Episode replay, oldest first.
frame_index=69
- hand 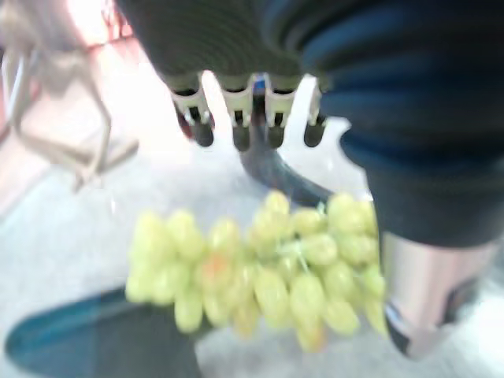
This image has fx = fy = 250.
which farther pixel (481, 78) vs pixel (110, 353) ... pixel (110, 353)
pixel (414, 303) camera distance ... 2.8 inches
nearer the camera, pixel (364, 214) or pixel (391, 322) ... pixel (391, 322)
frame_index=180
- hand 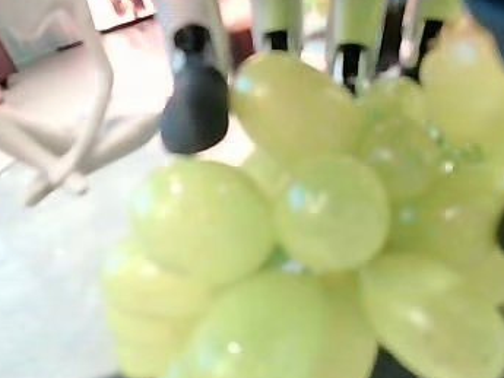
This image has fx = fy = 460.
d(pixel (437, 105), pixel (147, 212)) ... 3.2 inches
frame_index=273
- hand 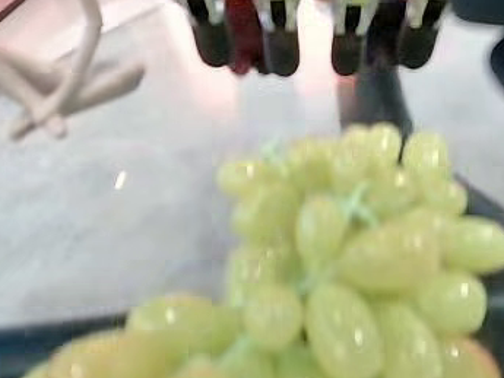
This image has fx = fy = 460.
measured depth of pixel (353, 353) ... 4.2 inches
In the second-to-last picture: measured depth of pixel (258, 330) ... 4.1 inches
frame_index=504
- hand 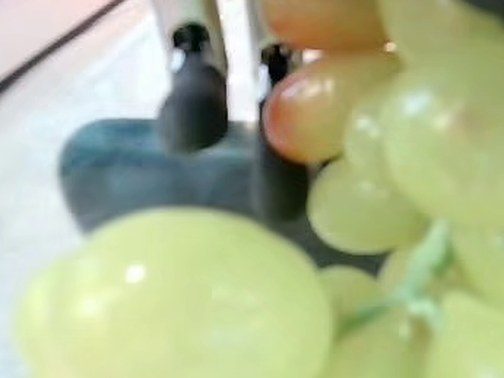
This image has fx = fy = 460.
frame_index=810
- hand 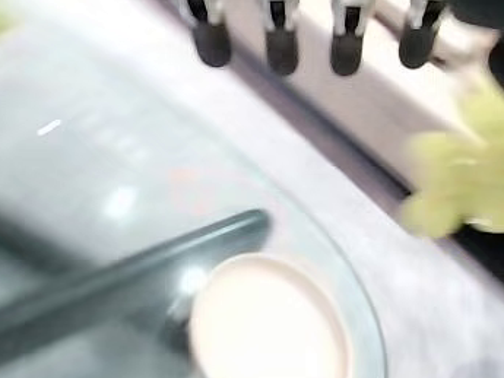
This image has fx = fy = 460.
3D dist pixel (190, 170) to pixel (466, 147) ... 19.7 inches
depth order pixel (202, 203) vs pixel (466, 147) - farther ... pixel (202, 203)
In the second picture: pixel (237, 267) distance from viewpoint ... 4.3 inches
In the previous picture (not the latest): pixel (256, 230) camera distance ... 2.9 inches
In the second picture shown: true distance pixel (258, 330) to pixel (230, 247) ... 0.8 inches
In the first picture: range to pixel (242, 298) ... 6.8 inches
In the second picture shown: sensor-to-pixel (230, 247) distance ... 4.1 inches
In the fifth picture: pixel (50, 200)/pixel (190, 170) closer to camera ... pixel (50, 200)
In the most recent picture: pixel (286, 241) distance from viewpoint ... 25.5 inches
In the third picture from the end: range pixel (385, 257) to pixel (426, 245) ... 0.5 inches
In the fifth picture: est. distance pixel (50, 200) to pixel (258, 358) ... 11.2 inches
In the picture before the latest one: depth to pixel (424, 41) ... 2.7 inches
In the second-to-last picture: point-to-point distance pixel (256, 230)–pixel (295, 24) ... 2.0 inches
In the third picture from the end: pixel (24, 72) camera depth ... 14.8 inches
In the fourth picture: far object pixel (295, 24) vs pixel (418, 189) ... pixel (295, 24)
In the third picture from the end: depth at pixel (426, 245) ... 4.6 inches
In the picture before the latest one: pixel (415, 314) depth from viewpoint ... 3.0 inches
